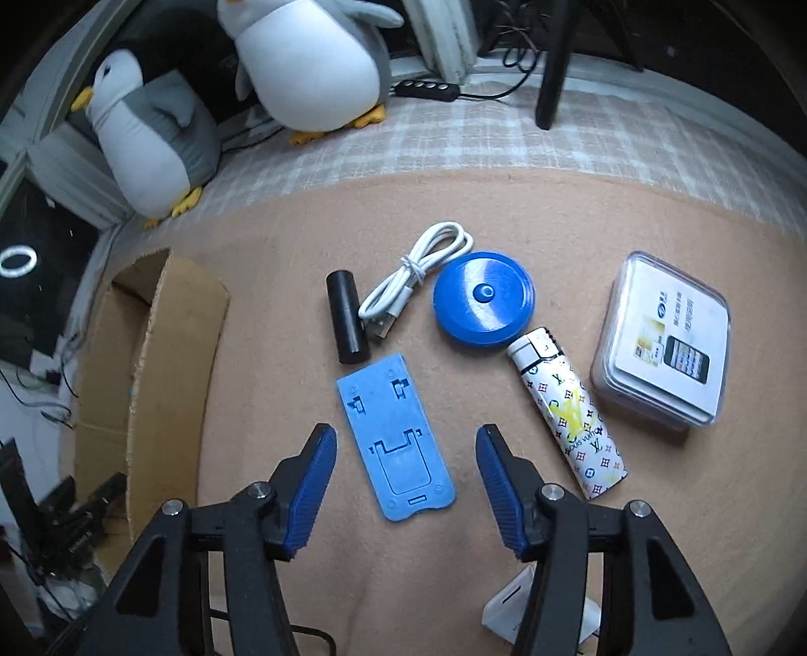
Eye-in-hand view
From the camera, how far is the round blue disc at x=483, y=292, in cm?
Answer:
It's roughly 14.6 centimeters from the lens.
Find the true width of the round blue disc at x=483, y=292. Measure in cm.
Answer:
Close to 5.0 centimeters.
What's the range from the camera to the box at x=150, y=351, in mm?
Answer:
139 millimeters from the camera.
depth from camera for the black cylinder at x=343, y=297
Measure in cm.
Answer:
Looks like 16.7 centimeters.
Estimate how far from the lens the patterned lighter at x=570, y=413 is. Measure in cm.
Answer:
It's 12.2 centimeters away.
